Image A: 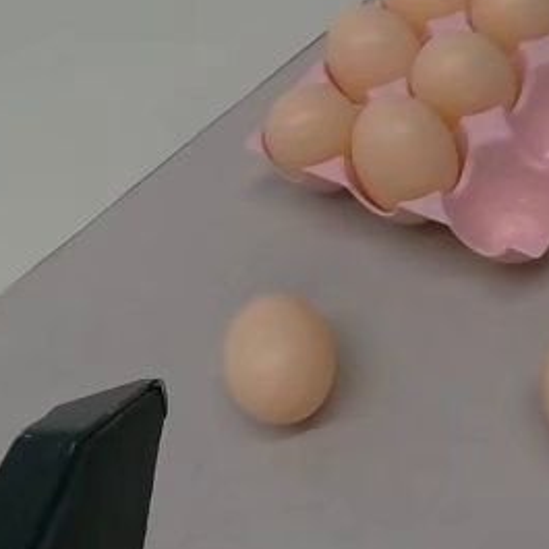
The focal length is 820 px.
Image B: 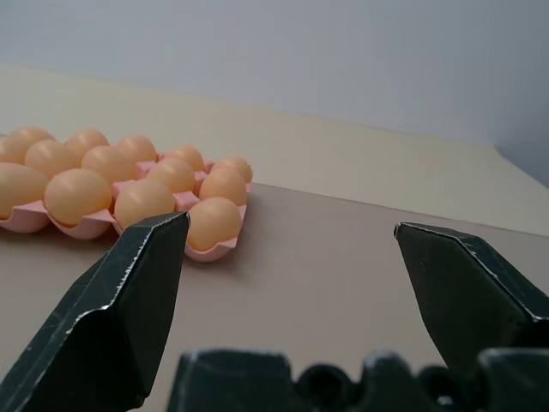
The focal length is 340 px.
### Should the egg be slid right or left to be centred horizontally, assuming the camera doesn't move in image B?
right

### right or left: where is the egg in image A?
right

